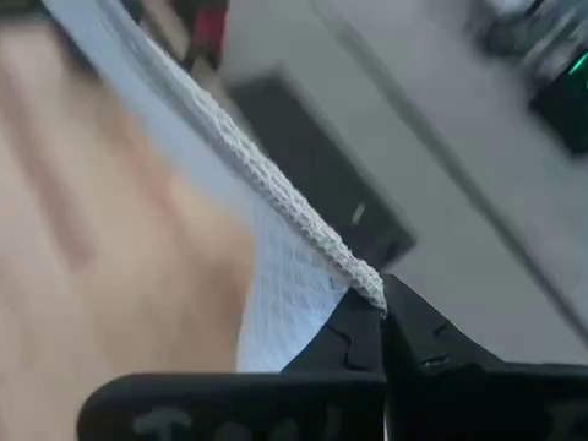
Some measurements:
Input: Is pixel x=520, y=112 or is pixel x=423, y=422 the farther one from the camera?
Output: pixel x=520, y=112
Input: From the camera, how far is pixel x=381, y=34?
Output: 232cm
Input: What's the distance to pixel x=49, y=336 from the camera position?
Output: 41cm
Input: Estimate how far from the lens pixel x=419, y=53 is.
Output: 234cm
Input: Taking depth into account, what's the distance between pixel x=419, y=53 and pixel x=381, y=34?
Output: 26cm
